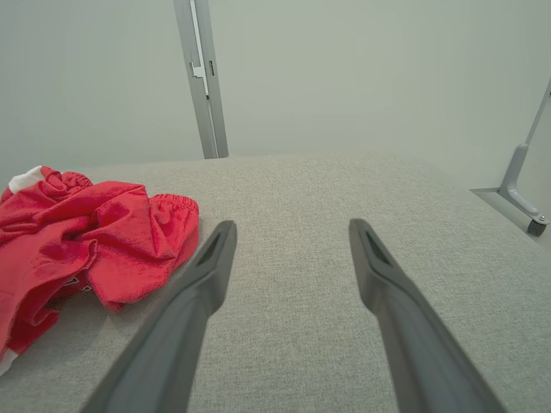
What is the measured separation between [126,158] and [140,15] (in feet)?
1.232

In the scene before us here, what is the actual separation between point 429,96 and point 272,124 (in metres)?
0.461

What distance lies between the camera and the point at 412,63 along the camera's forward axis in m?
0.750

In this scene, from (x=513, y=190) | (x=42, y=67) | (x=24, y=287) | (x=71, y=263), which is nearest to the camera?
(x=24, y=287)

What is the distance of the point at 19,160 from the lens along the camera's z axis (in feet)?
2.645

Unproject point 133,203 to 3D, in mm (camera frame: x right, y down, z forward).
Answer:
(-124, -2, 247)

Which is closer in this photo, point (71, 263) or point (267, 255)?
point (71, 263)

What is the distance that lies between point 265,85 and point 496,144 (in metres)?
0.774

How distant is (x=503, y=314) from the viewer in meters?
0.227

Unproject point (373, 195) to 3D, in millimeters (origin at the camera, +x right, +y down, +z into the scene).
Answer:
(133, -15, 378)

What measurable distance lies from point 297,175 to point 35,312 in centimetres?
33.3

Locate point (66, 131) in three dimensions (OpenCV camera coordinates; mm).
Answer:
(-578, -209, 776)

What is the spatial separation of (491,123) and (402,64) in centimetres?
36.9

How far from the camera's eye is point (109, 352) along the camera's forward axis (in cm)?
20.9

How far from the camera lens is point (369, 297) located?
0.083 meters

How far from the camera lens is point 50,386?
191 millimetres

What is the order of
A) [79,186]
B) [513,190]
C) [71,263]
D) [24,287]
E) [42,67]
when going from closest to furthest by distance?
[24,287] → [71,263] → [79,186] → [42,67] → [513,190]

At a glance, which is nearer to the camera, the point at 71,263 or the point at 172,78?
the point at 71,263

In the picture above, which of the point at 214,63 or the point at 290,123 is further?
the point at 290,123

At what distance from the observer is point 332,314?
22.9cm

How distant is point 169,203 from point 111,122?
63.5 centimetres

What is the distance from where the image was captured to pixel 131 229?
0.771ft

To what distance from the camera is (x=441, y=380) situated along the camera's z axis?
2.11 inches
